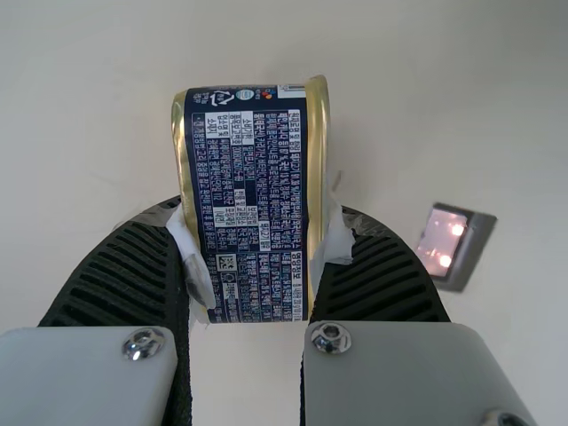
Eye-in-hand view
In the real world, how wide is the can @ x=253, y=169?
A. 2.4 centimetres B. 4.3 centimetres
B.

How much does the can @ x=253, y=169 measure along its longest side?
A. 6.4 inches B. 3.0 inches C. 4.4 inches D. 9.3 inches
B.

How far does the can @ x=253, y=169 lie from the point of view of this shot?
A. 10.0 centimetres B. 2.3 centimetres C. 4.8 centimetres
A.

